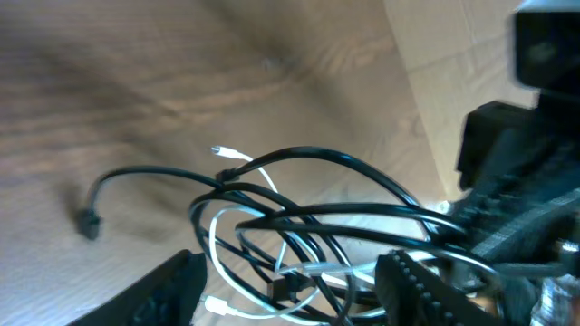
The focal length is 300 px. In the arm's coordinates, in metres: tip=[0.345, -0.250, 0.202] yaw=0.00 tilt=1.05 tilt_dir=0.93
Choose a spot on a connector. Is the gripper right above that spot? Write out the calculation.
Connector: pixel (87, 218)
Where the gripper would land: (99, 258)
Error right in the image ≈ -0.015 m
Error up in the image ≈ 0.030 m
Image right, in the arm's axes = (cos(yaw), sin(yaw)) = (cos(0.00), sin(0.00)) = (1.000, 0.000)
Image up, in the arm's axes = (-sin(yaw), cos(yaw)) = (0.000, 1.000)
Move = error right × image right + error up × image up = -0.015 × (1.000, 0.000) + 0.030 × (0.000, 1.000) = (-0.015, 0.030) m
Target = tip + move = (0.345, -0.250) + (-0.015, 0.030) = (0.330, -0.220) m
Distance to move = √((-0.015)² + 0.030²) = 0.034 m
Lined up (within 0.02 m)? 0.034 ≥ 0.02, so no
